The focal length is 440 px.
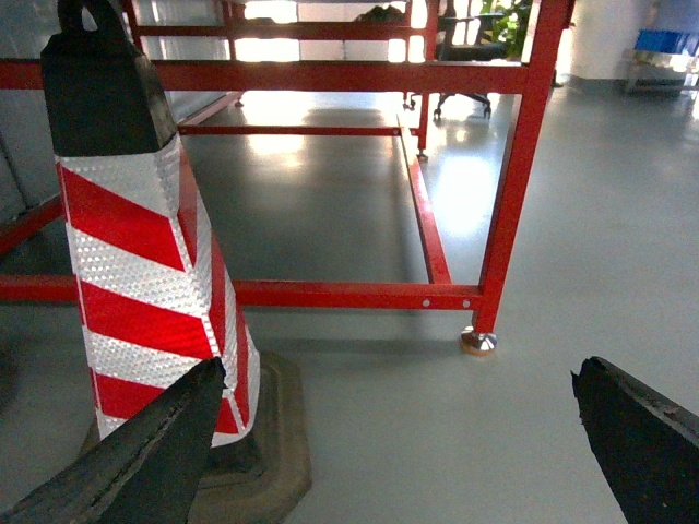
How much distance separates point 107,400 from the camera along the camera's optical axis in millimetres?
528

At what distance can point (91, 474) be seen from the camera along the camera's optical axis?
6.6cm

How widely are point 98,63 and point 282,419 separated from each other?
591 mm

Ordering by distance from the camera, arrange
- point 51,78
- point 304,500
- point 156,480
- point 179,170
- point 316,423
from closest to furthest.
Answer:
point 156,480 → point 51,78 → point 179,170 → point 304,500 → point 316,423

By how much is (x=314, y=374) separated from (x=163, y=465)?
865 mm

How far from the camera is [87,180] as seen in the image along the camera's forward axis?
1.433ft

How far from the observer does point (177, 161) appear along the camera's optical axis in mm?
474

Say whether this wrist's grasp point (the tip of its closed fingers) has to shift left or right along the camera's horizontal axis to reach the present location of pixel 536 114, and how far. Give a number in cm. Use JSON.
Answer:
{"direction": "right", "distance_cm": 26.6}

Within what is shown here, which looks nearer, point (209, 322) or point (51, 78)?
point (51, 78)

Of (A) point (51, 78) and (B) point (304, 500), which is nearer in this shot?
(A) point (51, 78)

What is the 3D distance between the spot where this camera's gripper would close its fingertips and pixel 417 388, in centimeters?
81.6

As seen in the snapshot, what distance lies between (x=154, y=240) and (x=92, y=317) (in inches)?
4.64

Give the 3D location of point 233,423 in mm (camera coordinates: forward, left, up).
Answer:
(551, 156, -191)

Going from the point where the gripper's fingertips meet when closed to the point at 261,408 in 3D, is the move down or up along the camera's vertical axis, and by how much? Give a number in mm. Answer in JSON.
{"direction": "down", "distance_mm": 209}

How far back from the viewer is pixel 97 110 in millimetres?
414

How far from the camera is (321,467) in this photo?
712mm

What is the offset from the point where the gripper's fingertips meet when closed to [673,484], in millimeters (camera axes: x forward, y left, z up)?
(-28, -44, -13)

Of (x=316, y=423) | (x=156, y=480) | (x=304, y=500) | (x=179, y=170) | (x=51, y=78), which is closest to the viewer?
(x=156, y=480)

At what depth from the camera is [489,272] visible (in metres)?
0.867

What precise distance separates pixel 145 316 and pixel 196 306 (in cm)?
5.5

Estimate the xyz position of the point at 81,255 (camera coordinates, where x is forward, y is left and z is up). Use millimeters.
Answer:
(465, 293, 16)

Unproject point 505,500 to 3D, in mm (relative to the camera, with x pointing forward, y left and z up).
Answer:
(663, -225, -348)

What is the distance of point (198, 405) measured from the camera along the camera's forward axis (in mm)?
85

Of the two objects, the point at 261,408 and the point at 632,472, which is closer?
the point at 632,472

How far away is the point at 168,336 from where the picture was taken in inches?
19.92

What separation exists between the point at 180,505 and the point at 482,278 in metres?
0.868

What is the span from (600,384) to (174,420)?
0.084 metres
